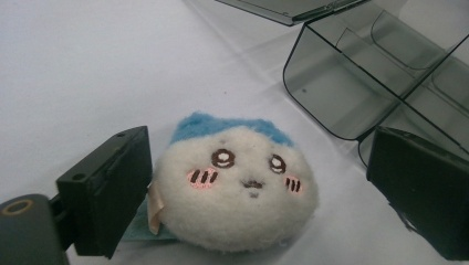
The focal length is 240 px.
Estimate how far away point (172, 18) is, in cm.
17.4
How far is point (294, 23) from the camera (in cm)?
12.9
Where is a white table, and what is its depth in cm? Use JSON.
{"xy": [83, 66], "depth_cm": 13.4}
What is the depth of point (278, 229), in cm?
8.3
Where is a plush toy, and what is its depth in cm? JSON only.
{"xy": [235, 191], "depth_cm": 8.0}
